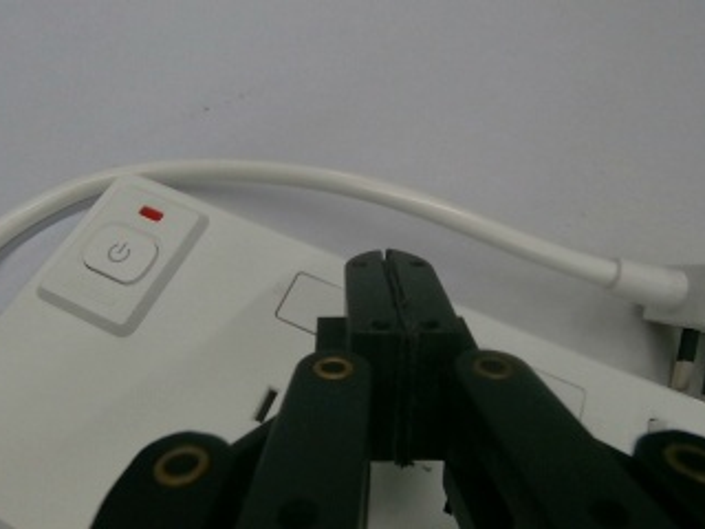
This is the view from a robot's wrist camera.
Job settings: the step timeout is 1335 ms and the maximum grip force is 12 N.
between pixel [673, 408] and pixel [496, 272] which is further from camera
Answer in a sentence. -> Pixel [496, 272] is further.
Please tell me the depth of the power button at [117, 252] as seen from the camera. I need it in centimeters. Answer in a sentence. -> It's roughly 12.0 cm from the lens.
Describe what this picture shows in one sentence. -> A closed black gripper is held over a white power strip with a power button and a red indicator, with a white cable curving behind it on a pale surface.
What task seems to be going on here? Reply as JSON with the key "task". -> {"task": "working with a power strip, possibly pressing its power button or handling a plug"}
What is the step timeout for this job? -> The step timeout is 1335 ms.
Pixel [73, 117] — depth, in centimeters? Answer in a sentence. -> It's 17.6 cm away.
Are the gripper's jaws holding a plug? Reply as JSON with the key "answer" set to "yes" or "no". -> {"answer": "no"}
